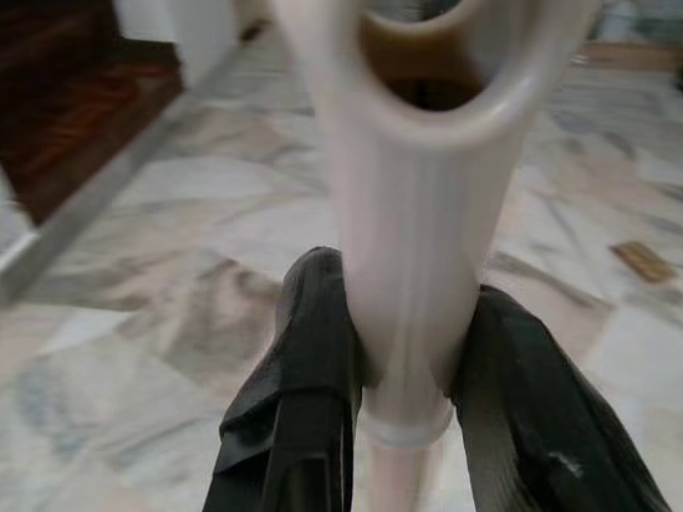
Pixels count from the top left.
What's the 3D distance the spot at (372,275) to the pale broom handle located at (406,223)? Answer: 1.1 cm
Check: the pale broom handle located at (406,223) nearer than 20 cm to camera? Write 1 for yes and 0 for no. Answer: 1
Which of the spot at (404,456) and the spot at (515,312) is at the front, depth-wise? Answer: the spot at (515,312)
